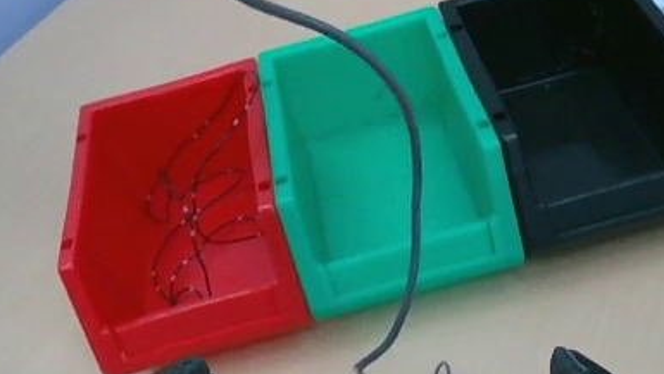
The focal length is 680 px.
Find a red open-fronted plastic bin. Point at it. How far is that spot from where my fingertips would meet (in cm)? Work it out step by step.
Where the fingertips would meet: pixel (377, 370), depth ≈ 14.9 cm
Red open-fronted plastic bin: pixel (178, 268), depth ≈ 43.7 cm
Ahead = object depth - fingertip depth = 43.7 - 14.9 = 28.8 cm
Right of the fingertips ≈ -13.8 cm
Down from the fingertips ≈ -2.8 cm
Distance = √(ahead² + right² + down²) = √(28.8² + (-13.8)² + (-2.8)²) = 32.1 cm
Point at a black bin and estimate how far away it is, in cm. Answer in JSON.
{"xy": [602, 104], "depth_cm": 46.6}
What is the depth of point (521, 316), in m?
0.380
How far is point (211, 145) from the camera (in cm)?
46.9
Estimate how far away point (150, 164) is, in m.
0.460
